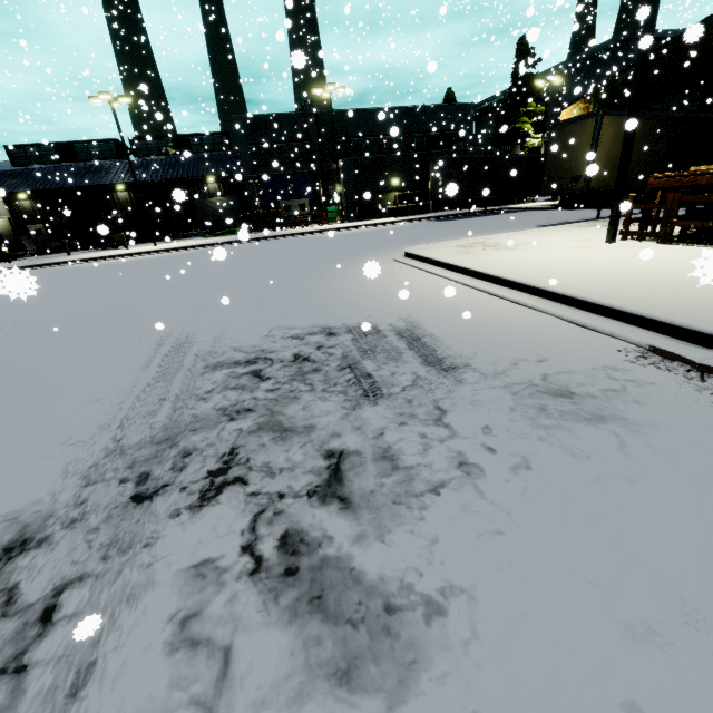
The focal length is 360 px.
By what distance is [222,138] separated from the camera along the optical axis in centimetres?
4216

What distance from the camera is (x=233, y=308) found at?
331 inches

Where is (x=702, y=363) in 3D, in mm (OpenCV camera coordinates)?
(3735, 78, 3850)

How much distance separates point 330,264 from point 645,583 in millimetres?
12192

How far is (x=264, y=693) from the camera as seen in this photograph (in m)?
1.64

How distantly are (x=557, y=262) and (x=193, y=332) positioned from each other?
8135mm

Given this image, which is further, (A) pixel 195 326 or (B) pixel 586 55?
(B) pixel 586 55

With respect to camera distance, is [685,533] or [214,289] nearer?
[685,533]

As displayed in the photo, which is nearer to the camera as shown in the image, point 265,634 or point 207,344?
point 265,634

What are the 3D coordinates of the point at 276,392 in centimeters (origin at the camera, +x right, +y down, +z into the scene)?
(-96, 44, 432)

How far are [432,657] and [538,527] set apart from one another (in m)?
1.04

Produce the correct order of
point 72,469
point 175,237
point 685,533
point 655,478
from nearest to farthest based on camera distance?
point 685,533
point 655,478
point 72,469
point 175,237

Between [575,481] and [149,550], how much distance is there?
3019 millimetres

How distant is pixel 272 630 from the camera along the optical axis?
6.20ft

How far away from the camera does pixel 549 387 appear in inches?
151

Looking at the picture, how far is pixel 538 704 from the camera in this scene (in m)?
1.51

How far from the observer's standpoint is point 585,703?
4.94 feet

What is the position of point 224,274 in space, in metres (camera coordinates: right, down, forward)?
(-4.90, -3.04, 13.23)

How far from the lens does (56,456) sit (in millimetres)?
3555

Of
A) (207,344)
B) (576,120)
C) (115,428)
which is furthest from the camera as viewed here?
(576,120)

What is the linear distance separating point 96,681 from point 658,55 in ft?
126

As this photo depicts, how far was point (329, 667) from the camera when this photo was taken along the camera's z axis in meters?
1.71

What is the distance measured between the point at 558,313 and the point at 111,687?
6.33 meters
